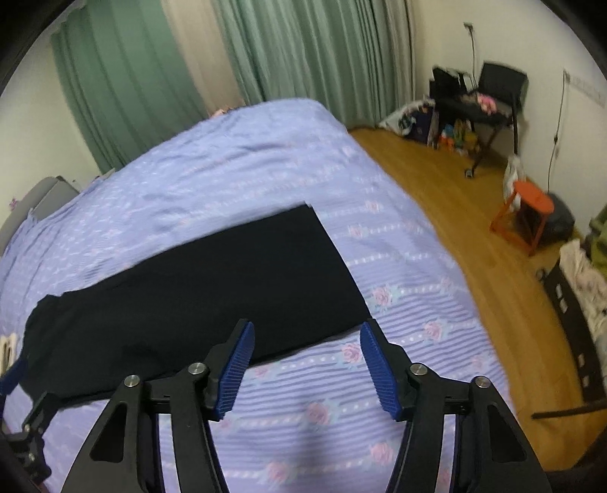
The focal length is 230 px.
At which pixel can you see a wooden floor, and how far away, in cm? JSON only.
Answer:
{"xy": [463, 212], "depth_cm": 100.5}

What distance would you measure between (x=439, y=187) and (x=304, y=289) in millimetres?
1280

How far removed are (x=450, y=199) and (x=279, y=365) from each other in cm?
127.6

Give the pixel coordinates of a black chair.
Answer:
[500, 81]

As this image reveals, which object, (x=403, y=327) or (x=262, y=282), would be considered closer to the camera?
(x=403, y=327)

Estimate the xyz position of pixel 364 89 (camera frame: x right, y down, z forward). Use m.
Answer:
(0.498, -1.465, 1.571)

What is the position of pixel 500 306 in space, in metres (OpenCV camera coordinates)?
(0.756, 0.181, 0.667)

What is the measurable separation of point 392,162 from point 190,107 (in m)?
1.70

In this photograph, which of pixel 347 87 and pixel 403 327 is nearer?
pixel 403 327

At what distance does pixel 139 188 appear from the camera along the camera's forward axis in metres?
0.55

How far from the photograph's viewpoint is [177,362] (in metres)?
0.20

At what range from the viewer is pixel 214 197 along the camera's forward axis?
1.316ft

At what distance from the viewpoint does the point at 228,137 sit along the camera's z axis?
66.8 cm

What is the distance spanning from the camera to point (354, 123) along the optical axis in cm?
182.8

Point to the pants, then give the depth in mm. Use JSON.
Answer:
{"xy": [213, 281], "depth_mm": 269}

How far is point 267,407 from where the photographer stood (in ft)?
0.56

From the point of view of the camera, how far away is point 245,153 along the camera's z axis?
0.52m

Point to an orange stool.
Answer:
[527,212]

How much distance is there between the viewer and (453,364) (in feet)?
0.56

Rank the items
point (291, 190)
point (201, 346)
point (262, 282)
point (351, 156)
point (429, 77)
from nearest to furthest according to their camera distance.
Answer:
point (201, 346) → point (262, 282) → point (291, 190) → point (351, 156) → point (429, 77)

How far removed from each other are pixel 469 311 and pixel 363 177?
282mm
